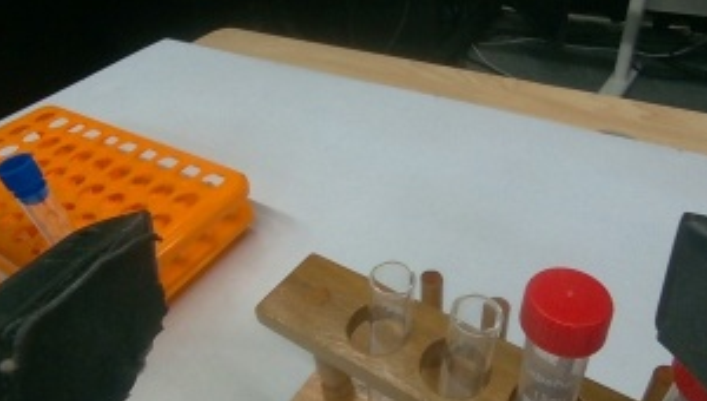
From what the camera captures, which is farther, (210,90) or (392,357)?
(210,90)

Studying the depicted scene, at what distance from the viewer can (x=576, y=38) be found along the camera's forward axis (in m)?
1.927

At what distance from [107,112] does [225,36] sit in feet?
0.784

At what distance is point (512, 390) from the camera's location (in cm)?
15.6

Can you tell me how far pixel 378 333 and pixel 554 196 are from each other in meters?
0.225

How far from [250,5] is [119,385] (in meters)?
1.777

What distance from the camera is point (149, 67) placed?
0.603 m

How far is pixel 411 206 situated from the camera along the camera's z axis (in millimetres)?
358

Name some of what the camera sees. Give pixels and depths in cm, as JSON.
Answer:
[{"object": "wooden rack", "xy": [423, 392], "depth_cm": 15.8}]

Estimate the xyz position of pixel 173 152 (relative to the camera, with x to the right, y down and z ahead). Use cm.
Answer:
(-12.5, -3.4, 35.6)

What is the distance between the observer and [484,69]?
6.002 ft

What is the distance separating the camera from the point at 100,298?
0.069m

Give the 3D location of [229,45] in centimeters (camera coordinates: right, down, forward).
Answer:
(-16.3, -20.4, 67.7)

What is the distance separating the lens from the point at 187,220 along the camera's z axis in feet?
0.977

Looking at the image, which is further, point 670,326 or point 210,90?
point 210,90

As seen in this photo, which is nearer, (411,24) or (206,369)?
(206,369)

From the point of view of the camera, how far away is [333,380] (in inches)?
8.67

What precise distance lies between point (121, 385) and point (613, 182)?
1.160 ft
